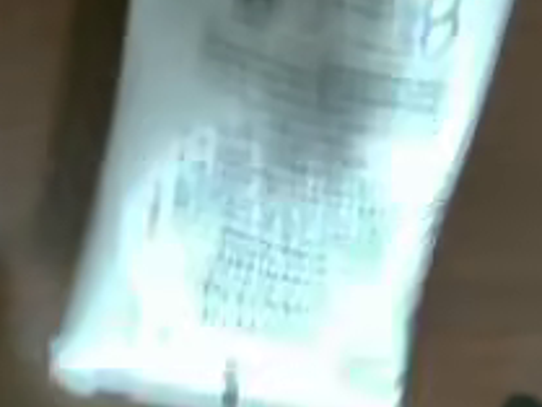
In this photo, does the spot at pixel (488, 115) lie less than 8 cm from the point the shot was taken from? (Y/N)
N
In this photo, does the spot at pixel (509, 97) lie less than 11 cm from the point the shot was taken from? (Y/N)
N
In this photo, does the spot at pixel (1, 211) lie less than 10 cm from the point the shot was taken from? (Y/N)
N
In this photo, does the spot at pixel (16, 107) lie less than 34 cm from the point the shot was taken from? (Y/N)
Y
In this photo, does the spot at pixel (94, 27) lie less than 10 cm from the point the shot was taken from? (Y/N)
N
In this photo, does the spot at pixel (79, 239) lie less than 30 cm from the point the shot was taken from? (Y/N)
Y
